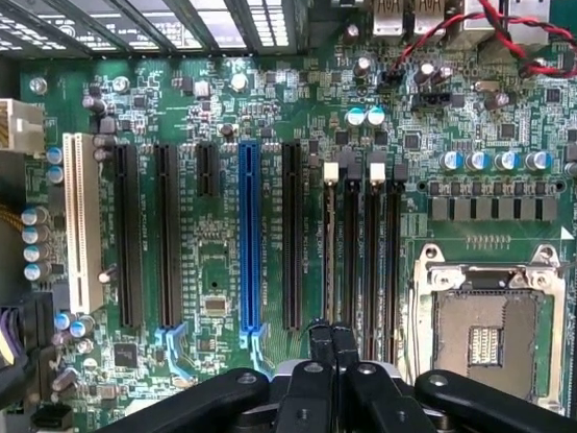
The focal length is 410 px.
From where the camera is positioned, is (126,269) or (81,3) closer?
(81,3)

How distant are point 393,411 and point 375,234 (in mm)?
119

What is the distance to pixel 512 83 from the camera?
192 millimetres

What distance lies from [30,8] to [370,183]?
151 millimetres

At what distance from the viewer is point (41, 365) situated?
201 millimetres

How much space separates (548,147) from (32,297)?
260 millimetres

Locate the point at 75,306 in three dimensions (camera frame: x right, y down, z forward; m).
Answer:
(-0.102, 0.043, 0.196)

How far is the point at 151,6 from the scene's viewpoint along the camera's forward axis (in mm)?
146

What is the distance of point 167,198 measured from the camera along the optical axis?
197 mm

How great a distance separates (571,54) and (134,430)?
22.9 centimetres

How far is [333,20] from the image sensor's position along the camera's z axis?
0.623ft

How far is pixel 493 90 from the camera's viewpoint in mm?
191

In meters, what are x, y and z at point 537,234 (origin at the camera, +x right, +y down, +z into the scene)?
(0.121, 0.009, 0.197)

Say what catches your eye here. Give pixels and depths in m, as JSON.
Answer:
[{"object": "open processor socket", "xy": [486, 322], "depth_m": 0.199}, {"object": "motherboard", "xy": [221, 114], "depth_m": 0.199}]

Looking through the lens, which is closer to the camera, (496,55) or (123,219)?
(496,55)

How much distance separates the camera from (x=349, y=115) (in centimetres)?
18.8

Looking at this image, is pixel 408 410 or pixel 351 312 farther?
pixel 351 312

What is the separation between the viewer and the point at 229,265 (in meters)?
0.21
